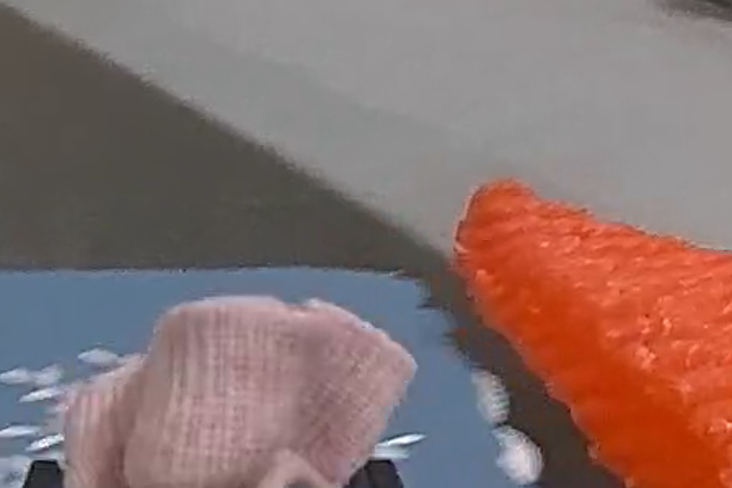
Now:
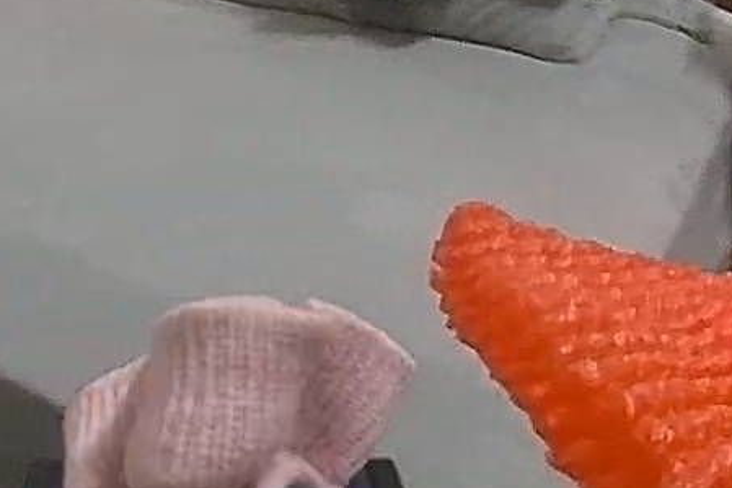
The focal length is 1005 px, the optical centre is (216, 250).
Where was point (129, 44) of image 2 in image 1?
[551, 1]
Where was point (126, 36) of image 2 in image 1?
out of view
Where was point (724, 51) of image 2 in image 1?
out of view
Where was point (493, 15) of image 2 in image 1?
out of view
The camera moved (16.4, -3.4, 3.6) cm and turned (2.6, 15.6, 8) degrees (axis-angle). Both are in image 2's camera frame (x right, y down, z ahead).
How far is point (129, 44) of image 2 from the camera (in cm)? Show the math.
Same point in image 1: (551, 1)
Lens distortion: too large to triangulate
Depth by eye ≈ 132.3 cm
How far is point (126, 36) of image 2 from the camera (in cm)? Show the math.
Same point in image 1: out of view, so can't triangulate
Depth by eye ≈ 136.3 cm
